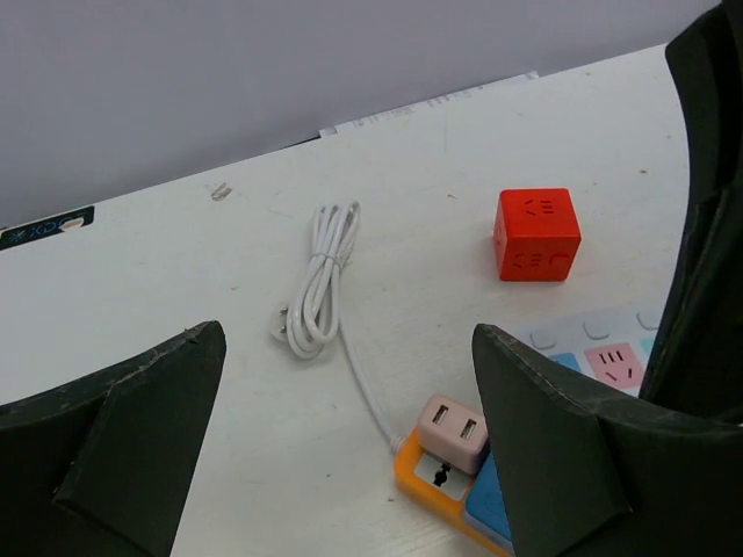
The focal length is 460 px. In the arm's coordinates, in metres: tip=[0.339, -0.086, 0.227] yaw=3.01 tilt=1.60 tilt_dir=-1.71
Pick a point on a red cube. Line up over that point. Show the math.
Red cube: pixel (538, 231)
Spot straight below the gripper: (385, 509)
Error right in the picture: about 0.133 m
Error up in the picture: about 0.189 m
Picture right, in the arm's axes = (cos(yaw), sin(yaw)) = (cos(3.01), sin(3.01)) = (-0.991, 0.131)
Picture up, in the arm's axes = (-sin(yaw), cos(yaw)) = (-0.131, -0.991)
Move = error right * picture right + error up * picture up = 0.133 * (-0.991, 0.131) + 0.189 * (-0.131, -0.991) = (-0.157, -0.170) m
New position = tip + move = (0.339, -0.086) + (-0.157, -0.170) = (0.182, -0.256) m
Length of the move = sqrt((-0.157)^2 + (-0.170)^2) = 0.231 m
Lined up before moving (within 0.02 m)? 0.231 >= 0.02, so no
